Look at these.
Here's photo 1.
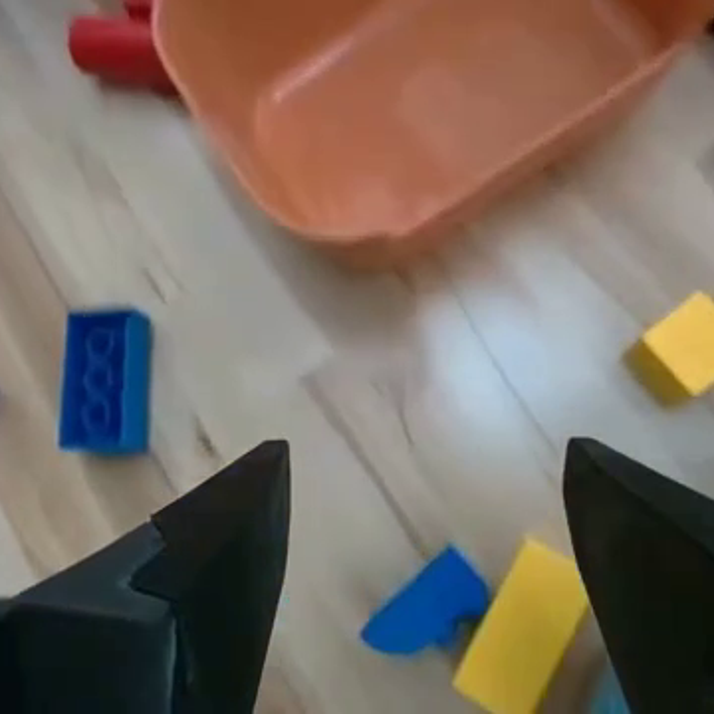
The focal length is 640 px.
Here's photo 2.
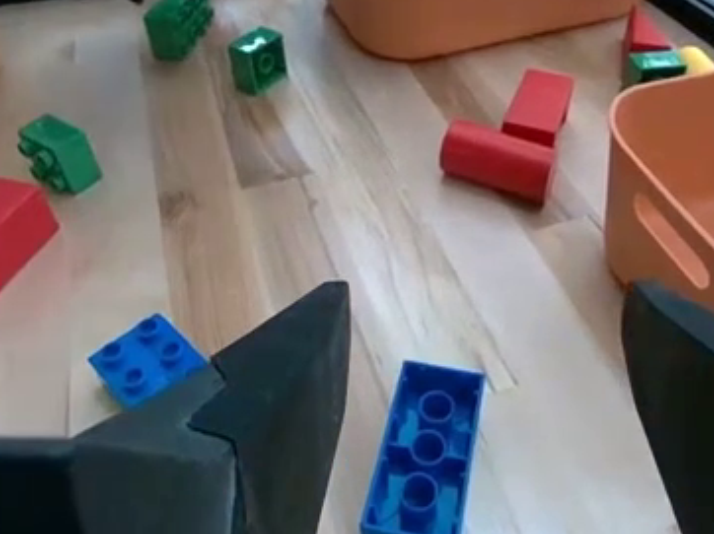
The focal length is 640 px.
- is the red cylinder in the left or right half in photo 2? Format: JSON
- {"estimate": "right"}
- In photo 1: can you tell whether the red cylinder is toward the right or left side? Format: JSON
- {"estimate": "left"}
